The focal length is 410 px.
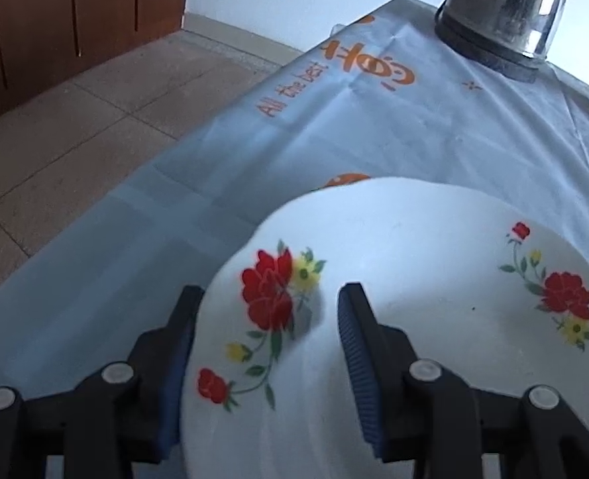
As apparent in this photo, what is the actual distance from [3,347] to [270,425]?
0.103 m

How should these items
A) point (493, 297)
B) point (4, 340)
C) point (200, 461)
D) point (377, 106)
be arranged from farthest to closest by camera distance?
point (377, 106)
point (493, 297)
point (4, 340)
point (200, 461)

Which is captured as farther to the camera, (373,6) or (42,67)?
(373,6)

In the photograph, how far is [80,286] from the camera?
14.7cm

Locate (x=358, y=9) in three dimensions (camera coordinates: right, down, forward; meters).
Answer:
(0.314, -1.059, 1.655)

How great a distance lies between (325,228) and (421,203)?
46 mm

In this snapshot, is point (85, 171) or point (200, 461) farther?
point (85, 171)

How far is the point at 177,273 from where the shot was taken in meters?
0.162

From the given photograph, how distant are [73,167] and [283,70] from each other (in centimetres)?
124.5

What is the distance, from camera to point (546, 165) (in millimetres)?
291

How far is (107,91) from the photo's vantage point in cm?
159.2

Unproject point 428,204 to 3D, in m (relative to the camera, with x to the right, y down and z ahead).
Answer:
(0.056, -0.014, 0.163)

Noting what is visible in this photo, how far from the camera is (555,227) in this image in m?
0.238

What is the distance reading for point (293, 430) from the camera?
11.1 centimetres

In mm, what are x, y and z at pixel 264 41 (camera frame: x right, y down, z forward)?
(-156, -1050, 1973)

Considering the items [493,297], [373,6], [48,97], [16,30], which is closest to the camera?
[493,297]

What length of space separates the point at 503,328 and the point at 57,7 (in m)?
1.891

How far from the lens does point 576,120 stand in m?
0.393

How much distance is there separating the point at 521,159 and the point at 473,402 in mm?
279

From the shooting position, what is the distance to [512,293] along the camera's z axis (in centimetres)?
15.8

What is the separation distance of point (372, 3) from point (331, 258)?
1.850 metres

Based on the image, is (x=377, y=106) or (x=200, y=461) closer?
(x=200, y=461)

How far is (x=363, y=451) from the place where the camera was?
117 mm
